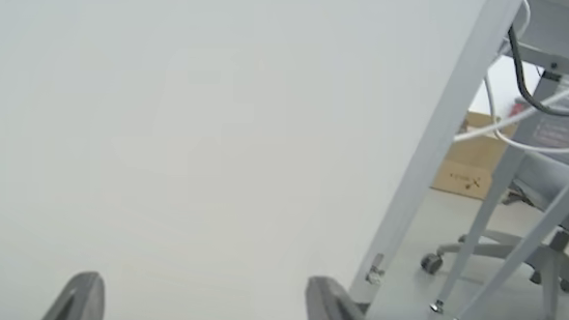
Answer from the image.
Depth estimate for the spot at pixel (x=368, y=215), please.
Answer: Roughly 55.0 centimeters
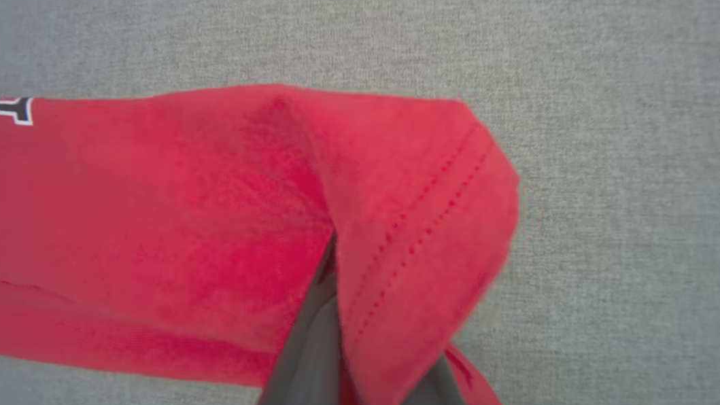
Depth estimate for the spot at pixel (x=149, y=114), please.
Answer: Roughly 14.4 centimeters
